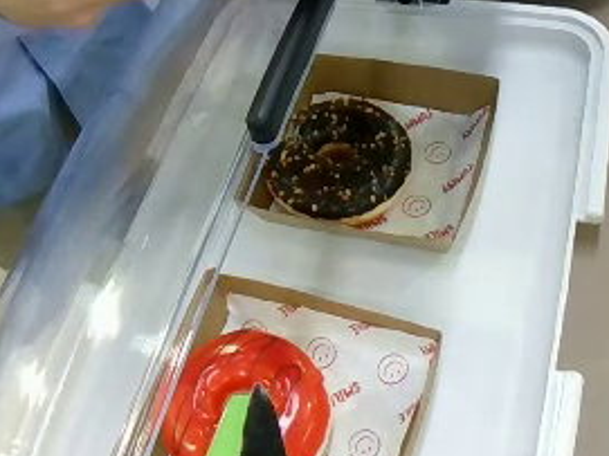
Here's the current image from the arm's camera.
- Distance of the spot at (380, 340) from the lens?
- 45.6 cm
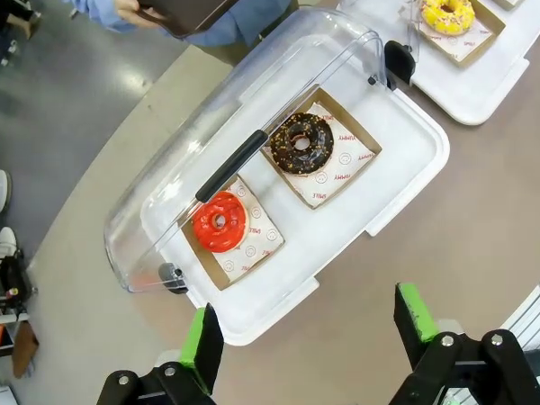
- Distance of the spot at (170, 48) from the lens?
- 171.0 cm
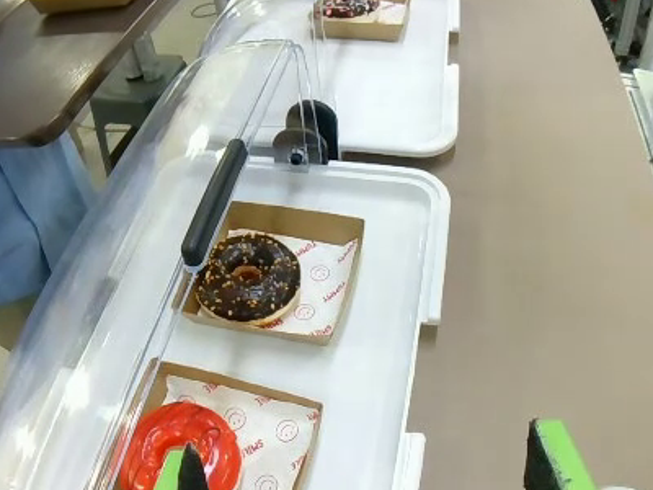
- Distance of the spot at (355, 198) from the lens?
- 60.6 cm
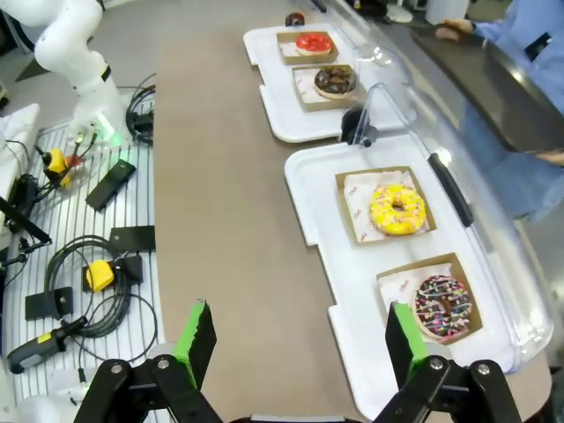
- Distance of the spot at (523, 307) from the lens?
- 27.1 cm
